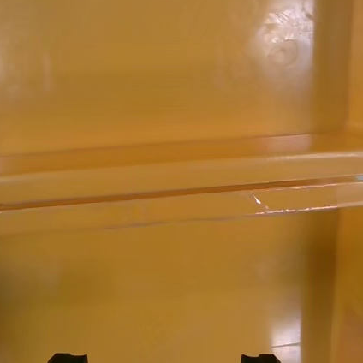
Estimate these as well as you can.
What is the Euclidean distance between the spot at (81, 134) and the yellow bin @ (174, 56), in mm?
=> 82 millimetres
Please tell me the depth of the spot at (65, 310) as seen from the camera. I need it in mm.
=> 259 millimetres
What's the distance to the yellow bin @ (174, 56) from the camera position, in mm?
=> 230 millimetres
What is the true 3D distance from the spot at (65, 310) to the spot at (264, 253), in mm?
=> 164 millimetres
Give me the range from the camera to the spot at (120, 260). I need it in mm.
=> 255 millimetres
